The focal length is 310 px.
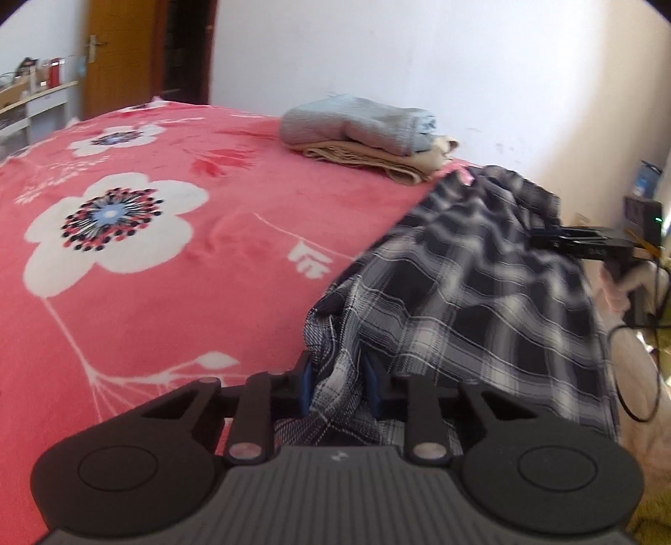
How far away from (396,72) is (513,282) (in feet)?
4.339

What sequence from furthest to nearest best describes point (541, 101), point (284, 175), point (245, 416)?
point (541, 101)
point (284, 175)
point (245, 416)

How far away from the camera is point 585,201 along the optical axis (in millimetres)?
1076

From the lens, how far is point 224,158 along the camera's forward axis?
0.433m

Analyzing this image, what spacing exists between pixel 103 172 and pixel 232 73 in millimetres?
1564

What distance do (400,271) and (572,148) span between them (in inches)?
55.37

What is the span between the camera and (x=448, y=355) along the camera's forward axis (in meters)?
0.168

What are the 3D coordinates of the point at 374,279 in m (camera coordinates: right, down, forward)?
(0.021, -0.005, 0.186)

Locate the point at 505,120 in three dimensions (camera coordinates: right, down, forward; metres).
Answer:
(0.719, -0.719, 1.068)

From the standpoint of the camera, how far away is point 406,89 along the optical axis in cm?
117.1

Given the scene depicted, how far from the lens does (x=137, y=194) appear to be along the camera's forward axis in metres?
0.312

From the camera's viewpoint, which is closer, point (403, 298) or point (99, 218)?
point (403, 298)

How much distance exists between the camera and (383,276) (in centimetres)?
19.0

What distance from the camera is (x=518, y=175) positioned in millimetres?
386

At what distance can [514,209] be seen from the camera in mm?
356

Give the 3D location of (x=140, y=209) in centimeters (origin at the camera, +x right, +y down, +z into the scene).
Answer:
(-21.9, -8.6, 28.8)

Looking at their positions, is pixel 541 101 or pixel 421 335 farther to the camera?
pixel 541 101

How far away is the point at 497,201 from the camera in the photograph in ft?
1.177

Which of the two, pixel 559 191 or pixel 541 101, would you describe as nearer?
pixel 541 101

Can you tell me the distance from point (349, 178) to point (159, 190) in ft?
0.847

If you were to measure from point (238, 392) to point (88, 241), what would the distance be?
274 millimetres

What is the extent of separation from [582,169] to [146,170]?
5.132ft

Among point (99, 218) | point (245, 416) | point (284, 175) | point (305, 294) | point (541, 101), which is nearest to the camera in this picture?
point (245, 416)
